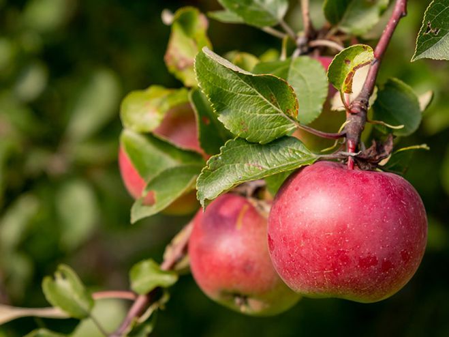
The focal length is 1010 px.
> What's the depth to the ripe red apple at pixel column 347, row 232 (centimetres)?
About 46.6cm.
> I'd like to know the width of the ripe red apple at pixel column 347, row 232. I need it in centimetres.
About 7.3cm.
> Judging from the image, how far is the ripe red apple at pixel column 347, row 232 from the green leaf at pixel column 249, row 164 (centimetres)?
About 5.9cm.
